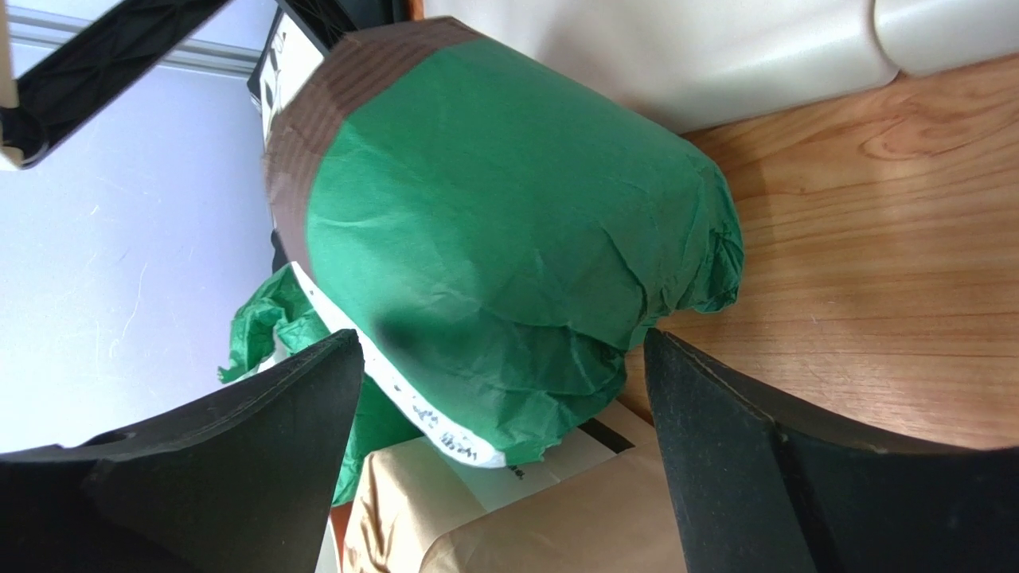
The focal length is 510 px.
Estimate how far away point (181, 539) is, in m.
0.070
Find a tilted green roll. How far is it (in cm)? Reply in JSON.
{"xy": [514, 251], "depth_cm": 11.8}
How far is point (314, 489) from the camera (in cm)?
11.4
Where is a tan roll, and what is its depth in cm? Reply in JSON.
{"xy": [539, 514], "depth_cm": 16.2}
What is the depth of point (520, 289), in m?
0.116
